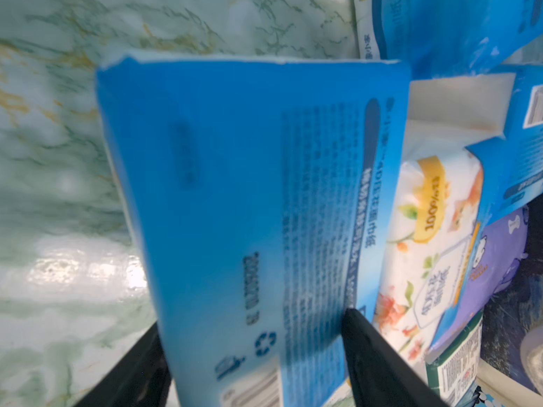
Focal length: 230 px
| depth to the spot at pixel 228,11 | 10.1 centimetres |
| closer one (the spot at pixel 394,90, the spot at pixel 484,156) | The spot at pixel 394,90 |
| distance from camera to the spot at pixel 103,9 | 7.9 centimetres |
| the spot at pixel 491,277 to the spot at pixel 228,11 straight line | 29.1 centimetres |
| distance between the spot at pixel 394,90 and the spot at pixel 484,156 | 7.6 centimetres |
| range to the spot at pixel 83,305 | 11.0 centimetres |
